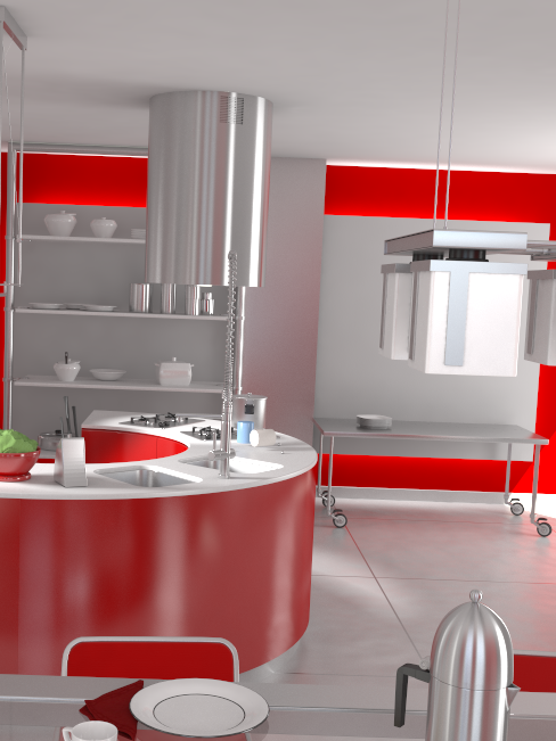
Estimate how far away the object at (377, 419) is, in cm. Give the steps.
Edges: (356, 419), (392, 420)
Actual span: about 25.3 cm
Span in pixels = sqrt((392 - 356)^2 + (420 - 419)^2) = 36 px
Focal length: about 1010 px
Distance from the camera = focal length * actual span / span in pixels = 1010 * 25.3 / 36 = 709.8 cm
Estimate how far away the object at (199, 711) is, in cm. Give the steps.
Edges: (130, 707), (268, 707)
Actual span: about 21.4 cm
Span in pixels = 268 - 130 = 138 px
Distance from the camera = focal length * actual span / span in pixels = 1010 * 21.4 / 138 = 156.6 cm
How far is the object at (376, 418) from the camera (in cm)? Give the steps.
Edges: (356, 418), (391, 419)
Actual span: about 24.8 cm
Span in pixels = sqrt((391 - 356)^2 + (419 - 418)^2) = 35 px
Distance from the camera = focal length * actual span / span in pixels = 1010 * 24.8 / 35 = 715.7 cm
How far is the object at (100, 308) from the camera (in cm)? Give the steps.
Edges: (80, 307), (115, 309)
Actual span: about 25.3 cm
Span in pixels = sqrt((115 - 80)^2 + (309 - 307)^2) = 35 px
Distance from the camera = focal length * actual span / span in pixels = 1010 * 25.3 / 35 = 730.1 cm
